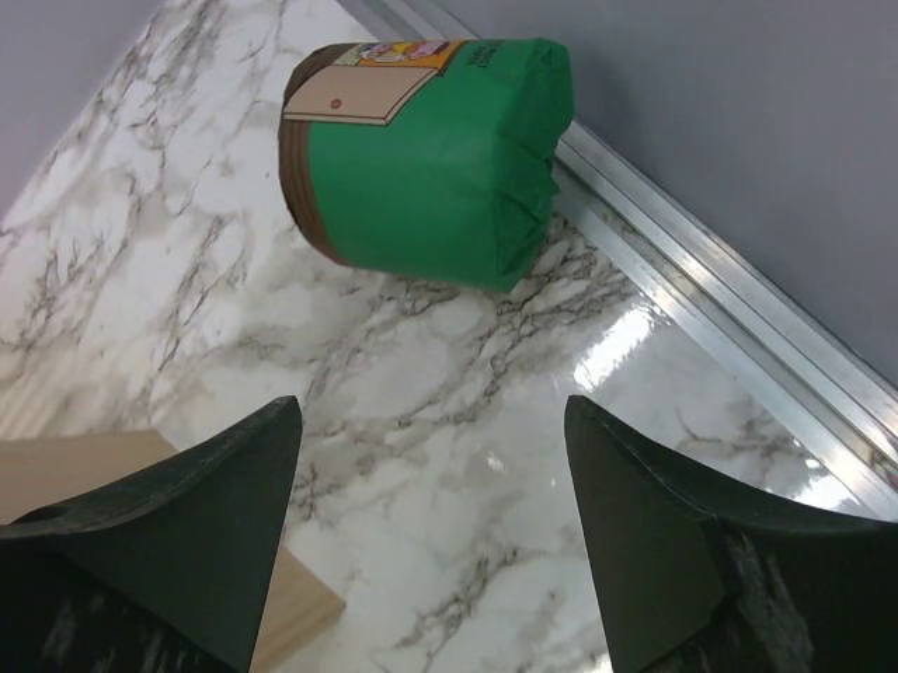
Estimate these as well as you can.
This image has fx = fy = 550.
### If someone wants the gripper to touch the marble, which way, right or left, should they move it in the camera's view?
Left.

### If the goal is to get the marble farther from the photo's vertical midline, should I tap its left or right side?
Right.

